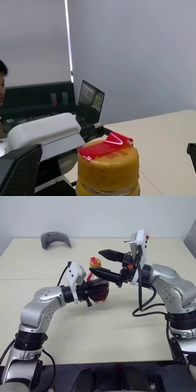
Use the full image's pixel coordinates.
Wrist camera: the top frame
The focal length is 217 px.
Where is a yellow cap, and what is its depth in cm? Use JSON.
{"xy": [107, 173], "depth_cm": 9.0}
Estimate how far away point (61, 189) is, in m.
0.164
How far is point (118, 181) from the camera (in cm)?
9.2
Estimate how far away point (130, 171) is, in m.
0.093
